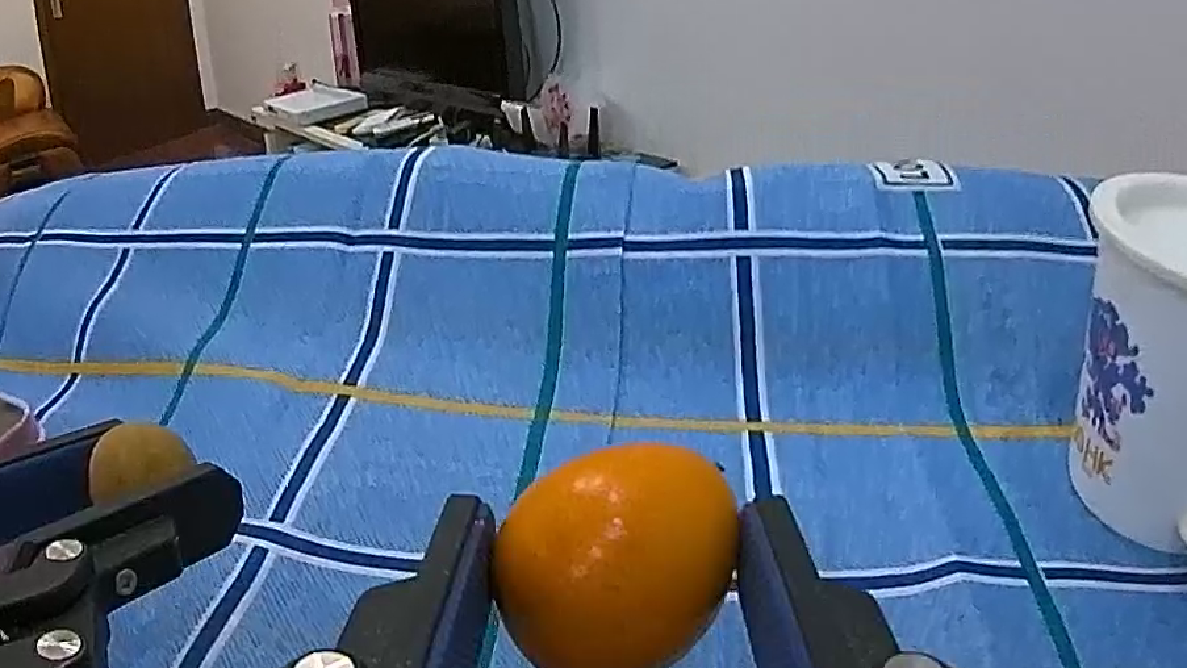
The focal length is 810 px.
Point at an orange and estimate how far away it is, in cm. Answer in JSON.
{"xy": [618, 552], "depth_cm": 10.6}
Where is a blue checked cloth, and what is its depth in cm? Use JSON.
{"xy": [371, 333], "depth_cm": 32.7}
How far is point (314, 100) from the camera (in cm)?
221.7
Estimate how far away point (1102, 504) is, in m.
0.219
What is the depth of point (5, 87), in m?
2.799
